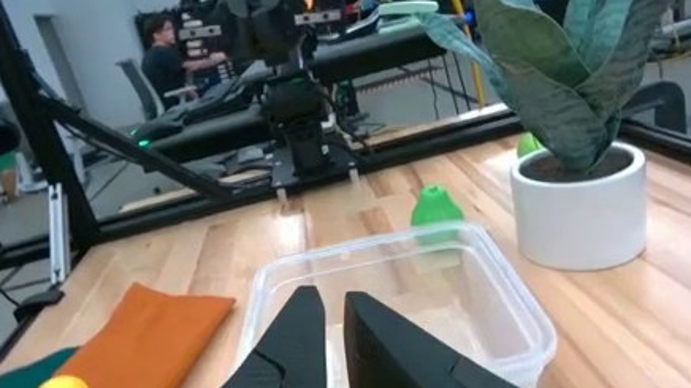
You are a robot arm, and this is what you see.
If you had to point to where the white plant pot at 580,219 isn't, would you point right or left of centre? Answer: left
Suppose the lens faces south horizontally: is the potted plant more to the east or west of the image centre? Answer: west
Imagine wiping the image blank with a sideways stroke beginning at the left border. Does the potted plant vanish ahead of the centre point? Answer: no
